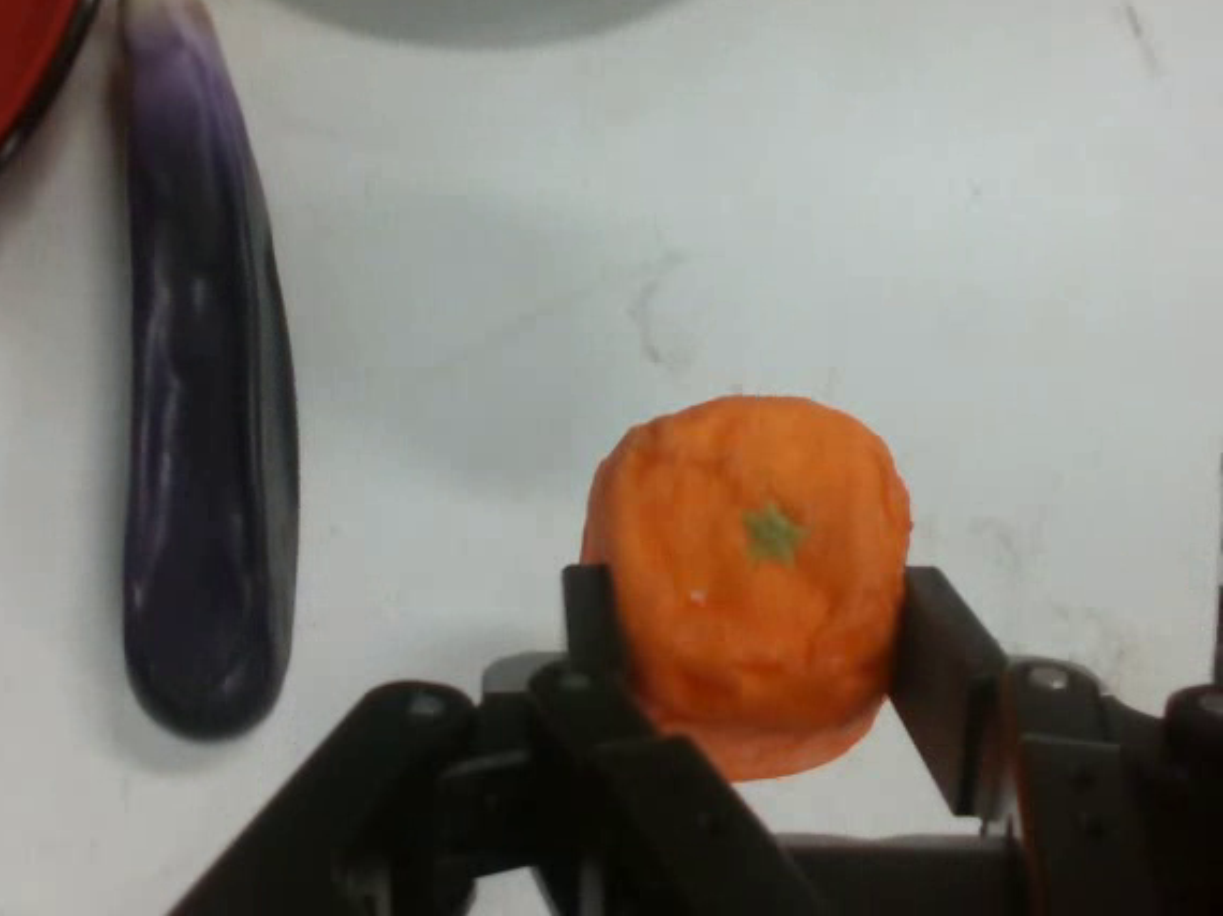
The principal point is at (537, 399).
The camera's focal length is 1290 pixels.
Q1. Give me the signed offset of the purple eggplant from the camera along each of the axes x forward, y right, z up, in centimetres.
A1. (29.6, -7.5, -3.7)

